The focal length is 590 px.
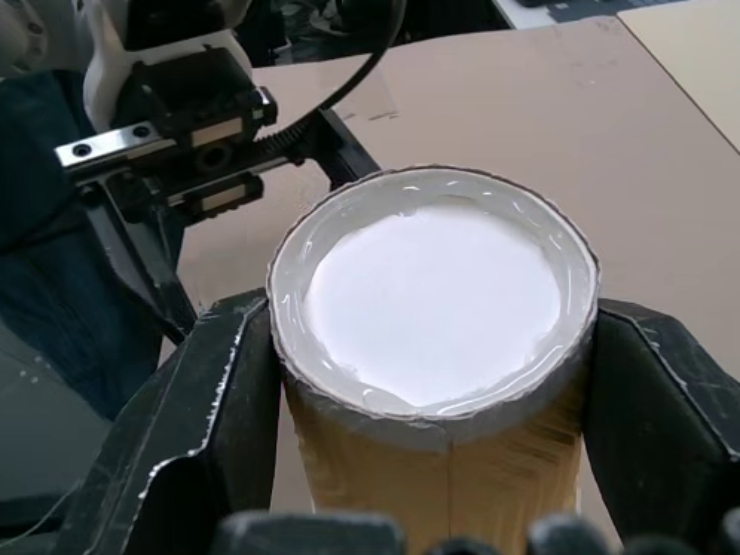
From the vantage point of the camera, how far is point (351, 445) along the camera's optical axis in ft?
0.283

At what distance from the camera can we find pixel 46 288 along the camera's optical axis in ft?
2.406

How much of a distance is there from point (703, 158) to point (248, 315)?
41.4 cm

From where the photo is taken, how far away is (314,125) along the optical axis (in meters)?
0.229

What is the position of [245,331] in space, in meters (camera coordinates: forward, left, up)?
(0.085, 0.018, -0.008)

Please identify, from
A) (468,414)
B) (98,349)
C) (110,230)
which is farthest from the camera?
(98,349)

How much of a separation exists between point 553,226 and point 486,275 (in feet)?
0.049

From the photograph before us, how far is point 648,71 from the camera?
0.491 m

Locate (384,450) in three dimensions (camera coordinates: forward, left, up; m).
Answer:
(0.084, -0.002, -0.025)

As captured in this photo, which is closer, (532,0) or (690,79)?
(690,79)

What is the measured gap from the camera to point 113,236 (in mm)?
200

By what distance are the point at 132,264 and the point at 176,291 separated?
1.7 cm

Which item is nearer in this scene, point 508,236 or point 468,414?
point 468,414

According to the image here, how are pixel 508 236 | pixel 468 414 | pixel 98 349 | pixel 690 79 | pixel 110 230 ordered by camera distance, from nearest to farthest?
pixel 468 414 → pixel 508 236 → pixel 110 230 → pixel 690 79 → pixel 98 349

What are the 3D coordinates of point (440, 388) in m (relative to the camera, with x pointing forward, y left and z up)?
(0.082, -0.010, -0.015)

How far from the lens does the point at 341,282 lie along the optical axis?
99mm

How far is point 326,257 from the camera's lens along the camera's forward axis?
0.102 meters

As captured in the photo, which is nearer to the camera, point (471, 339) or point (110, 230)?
point (471, 339)

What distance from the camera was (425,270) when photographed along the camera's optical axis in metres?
0.098

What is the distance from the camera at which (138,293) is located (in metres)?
0.195

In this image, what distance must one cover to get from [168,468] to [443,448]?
38 mm

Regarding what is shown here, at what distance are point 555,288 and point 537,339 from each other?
0.011 m

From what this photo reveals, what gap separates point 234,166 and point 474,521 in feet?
0.550
